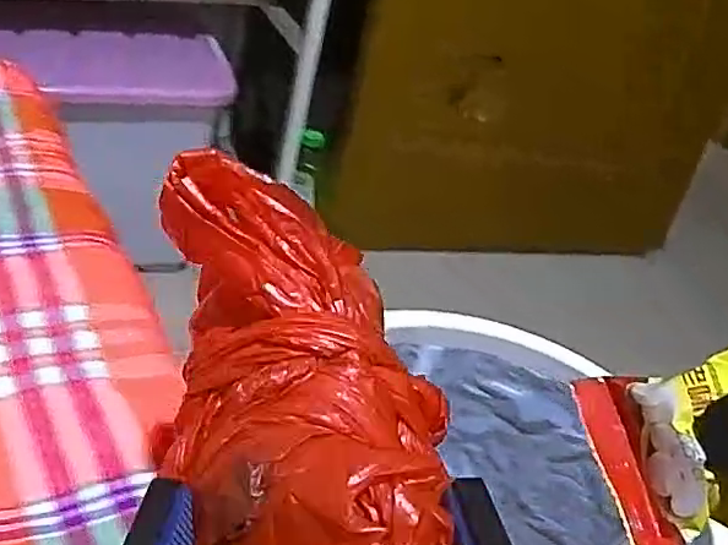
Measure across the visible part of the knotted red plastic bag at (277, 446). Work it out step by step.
Actual span ~ 4.8 cm
Edges: (166, 451), (438, 440)
Apparent span = sqrt((438 - 166)**2 + (451 - 440)**2) = 272 px
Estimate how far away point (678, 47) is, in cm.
125.8
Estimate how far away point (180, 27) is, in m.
1.158
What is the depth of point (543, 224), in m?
1.425
